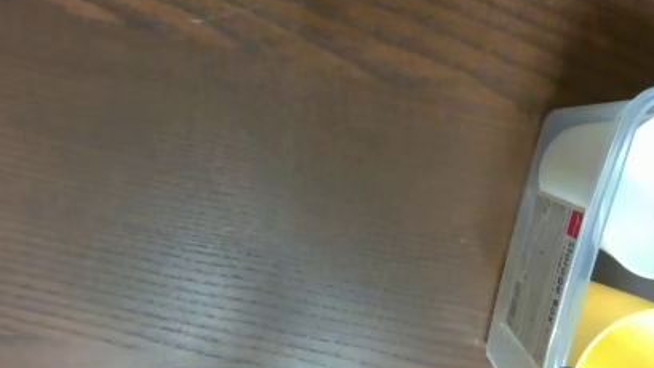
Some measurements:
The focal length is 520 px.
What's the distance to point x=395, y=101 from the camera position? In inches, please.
~11.6 inches
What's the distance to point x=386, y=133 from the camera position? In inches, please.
~11.7 inches
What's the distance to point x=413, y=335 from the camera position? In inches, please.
~12.5 inches
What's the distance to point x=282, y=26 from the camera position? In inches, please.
~11.2 inches
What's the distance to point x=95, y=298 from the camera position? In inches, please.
~11.8 inches
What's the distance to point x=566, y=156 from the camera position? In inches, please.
~10.1 inches
